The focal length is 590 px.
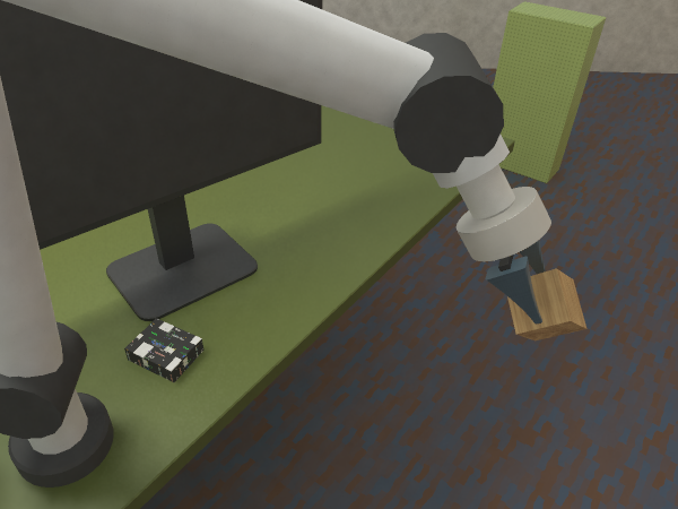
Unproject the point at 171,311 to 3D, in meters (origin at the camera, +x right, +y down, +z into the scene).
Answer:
(-0.264, 0.090, 0.910)

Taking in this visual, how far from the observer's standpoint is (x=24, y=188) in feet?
1.636

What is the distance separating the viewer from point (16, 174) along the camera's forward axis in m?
0.477

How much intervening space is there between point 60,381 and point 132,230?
1.653ft

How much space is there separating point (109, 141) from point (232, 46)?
42.7cm

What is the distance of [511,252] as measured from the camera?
1.790ft

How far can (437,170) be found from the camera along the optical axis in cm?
53.0

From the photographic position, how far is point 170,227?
0.939m

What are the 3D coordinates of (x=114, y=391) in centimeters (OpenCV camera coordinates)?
(-31.1, 19.0, 79.5)

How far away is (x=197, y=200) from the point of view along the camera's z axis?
3.803 ft

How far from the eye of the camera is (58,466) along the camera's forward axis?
26.28 inches

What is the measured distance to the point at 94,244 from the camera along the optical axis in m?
1.042

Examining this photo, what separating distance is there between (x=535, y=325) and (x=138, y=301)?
61.2cm

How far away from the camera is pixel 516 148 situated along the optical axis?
2.669 meters

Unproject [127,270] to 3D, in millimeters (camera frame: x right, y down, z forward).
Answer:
(-359, 28, 975)
